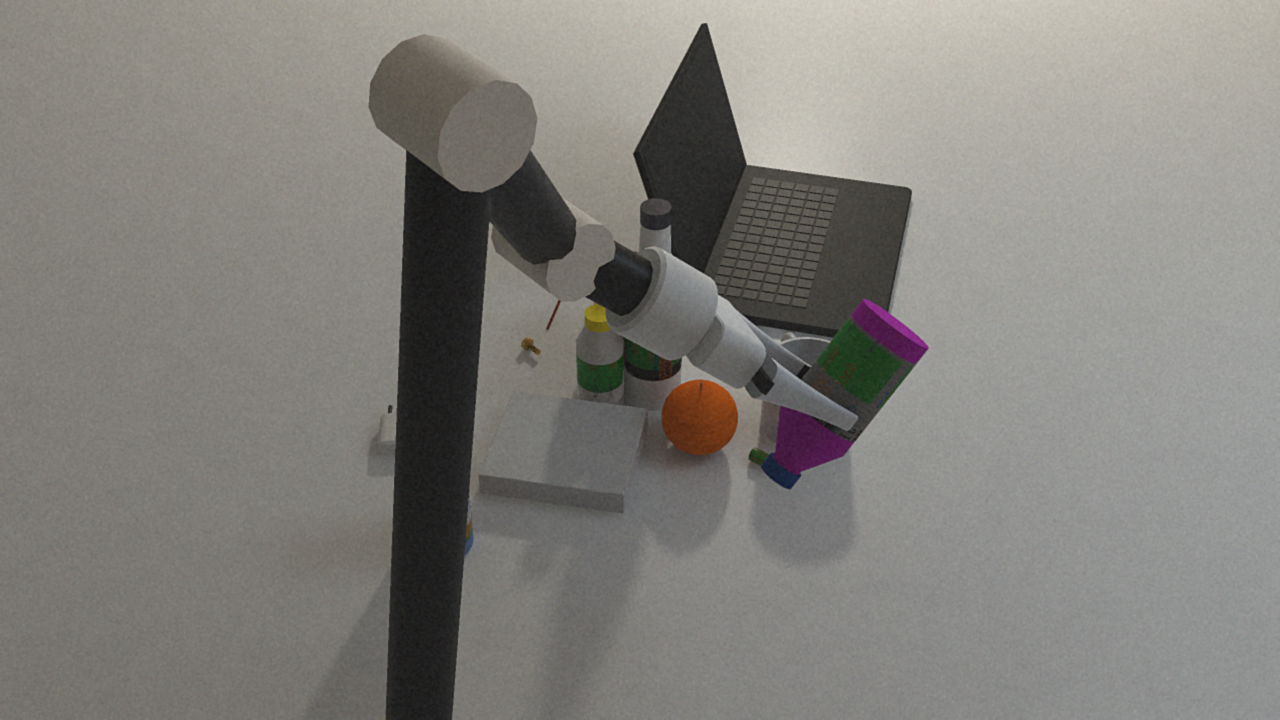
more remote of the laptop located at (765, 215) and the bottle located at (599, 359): laptop
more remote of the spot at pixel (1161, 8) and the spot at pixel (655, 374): spot at pixel (1161, 8)
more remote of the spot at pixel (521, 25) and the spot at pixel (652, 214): spot at pixel (521, 25)
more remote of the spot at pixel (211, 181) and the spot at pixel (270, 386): spot at pixel (211, 181)
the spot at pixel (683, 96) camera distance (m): 1.58
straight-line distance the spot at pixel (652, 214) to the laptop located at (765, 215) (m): 0.43
